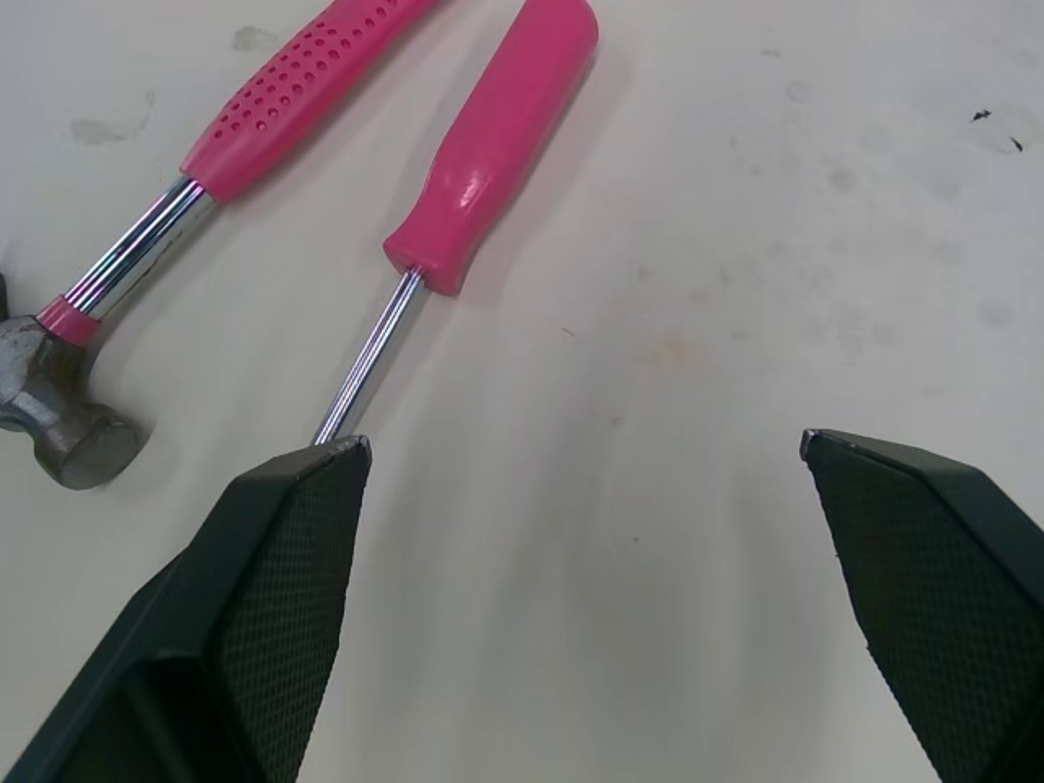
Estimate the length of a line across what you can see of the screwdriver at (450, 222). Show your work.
Actual size ≈ 1.7 cm
Edge pixels: (418, 204), (480, 240)
Apparent size = √((480 − 418)² + (240 − 204)²) = 72 px
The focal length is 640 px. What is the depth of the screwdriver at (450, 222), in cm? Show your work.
Distance from the camera = focal length × actual size / apparent size = 640 × 1.7 / 72 = 15.1 cm
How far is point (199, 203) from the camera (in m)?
0.163
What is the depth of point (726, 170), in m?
0.169
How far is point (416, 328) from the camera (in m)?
0.158
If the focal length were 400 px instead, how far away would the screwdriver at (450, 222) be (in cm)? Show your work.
Distance from the camera = focal length × actual size / apparent size = 400 × 1.7 / 72 = 9.4 cm
